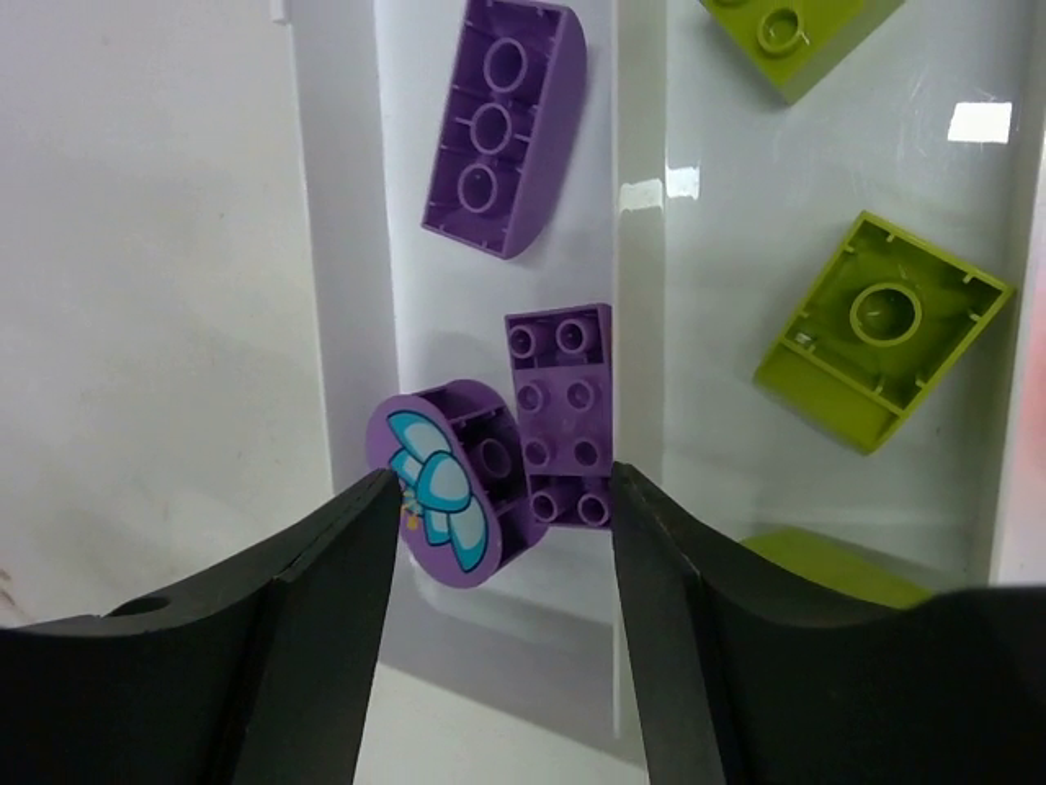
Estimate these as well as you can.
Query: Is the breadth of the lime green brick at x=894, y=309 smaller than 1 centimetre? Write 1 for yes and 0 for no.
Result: 0
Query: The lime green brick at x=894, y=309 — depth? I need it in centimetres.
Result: The photo places the lime green brick at x=894, y=309 at a depth of 13.5 centimetres.
